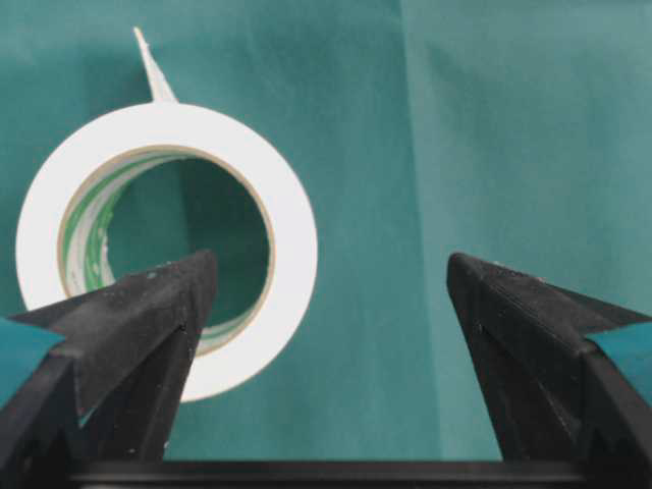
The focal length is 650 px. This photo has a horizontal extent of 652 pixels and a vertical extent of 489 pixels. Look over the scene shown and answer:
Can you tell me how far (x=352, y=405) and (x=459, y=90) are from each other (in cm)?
14.7

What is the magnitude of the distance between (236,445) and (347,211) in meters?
0.114

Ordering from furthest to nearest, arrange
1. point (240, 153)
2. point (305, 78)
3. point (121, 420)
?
point (305, 78), point (240, 153), point (121, 420)

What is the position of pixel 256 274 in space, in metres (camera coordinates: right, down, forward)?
(-0.026, 0.015, 0.284)

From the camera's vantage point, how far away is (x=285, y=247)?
0.772 feet

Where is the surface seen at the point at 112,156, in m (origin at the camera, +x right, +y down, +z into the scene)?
(-0.072, -0.030, 0.232)

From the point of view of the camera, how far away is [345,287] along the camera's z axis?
0.938 feet

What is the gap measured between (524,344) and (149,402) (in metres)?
0.071

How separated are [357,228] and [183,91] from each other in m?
0.097

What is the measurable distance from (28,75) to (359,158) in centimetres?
14.9

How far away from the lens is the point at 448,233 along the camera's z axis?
286mm

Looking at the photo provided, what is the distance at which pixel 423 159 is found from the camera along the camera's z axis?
0.937ft

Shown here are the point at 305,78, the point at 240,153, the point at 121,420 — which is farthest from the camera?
the point at 305,78

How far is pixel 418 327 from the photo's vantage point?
0.941 ft

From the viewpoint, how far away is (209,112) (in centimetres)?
23.2

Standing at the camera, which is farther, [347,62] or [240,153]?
[347,62]

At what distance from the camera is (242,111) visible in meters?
0.284

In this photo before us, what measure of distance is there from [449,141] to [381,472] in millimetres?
228

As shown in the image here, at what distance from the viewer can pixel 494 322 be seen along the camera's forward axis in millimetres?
125

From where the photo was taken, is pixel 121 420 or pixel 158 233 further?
pixel 158 233

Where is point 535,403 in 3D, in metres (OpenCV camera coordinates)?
(0.042, 0.031, 0.123)

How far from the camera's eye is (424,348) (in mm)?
287

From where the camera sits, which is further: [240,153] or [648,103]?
[648,103]
